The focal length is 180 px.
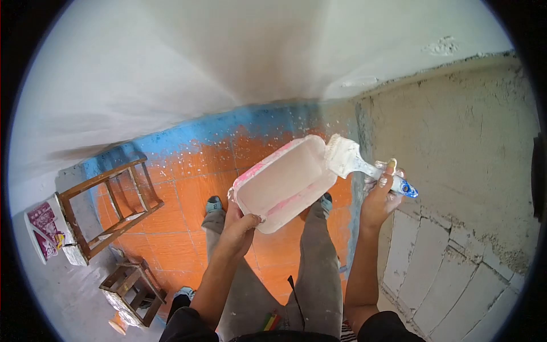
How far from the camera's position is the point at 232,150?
3.081 ft

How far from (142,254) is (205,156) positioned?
102.9 centimetres

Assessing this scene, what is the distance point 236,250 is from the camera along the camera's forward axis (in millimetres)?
286

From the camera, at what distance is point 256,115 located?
91.7 centimetres

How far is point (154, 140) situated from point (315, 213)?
1.07 meters

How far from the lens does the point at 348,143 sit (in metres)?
0.28

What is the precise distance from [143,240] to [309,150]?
54.98 inches

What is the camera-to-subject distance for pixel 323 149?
1.041ft

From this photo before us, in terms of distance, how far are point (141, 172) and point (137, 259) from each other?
0.82m

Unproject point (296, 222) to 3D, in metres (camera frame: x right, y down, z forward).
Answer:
(0.117, 0.284, 1.081)

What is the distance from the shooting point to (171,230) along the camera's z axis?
101.0 centimetres

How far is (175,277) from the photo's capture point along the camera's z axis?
43.37 inches

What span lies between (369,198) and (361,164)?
0.06 m

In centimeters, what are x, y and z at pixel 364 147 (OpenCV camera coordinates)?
(53.0, -18.1, 96.9)

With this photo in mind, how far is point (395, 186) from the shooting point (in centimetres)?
22.7

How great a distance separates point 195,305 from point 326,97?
3.082 feet

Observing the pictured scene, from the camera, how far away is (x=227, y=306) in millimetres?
419

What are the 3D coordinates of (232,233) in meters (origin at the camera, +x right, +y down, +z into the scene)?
(-0.072, 0.089, 0.267)
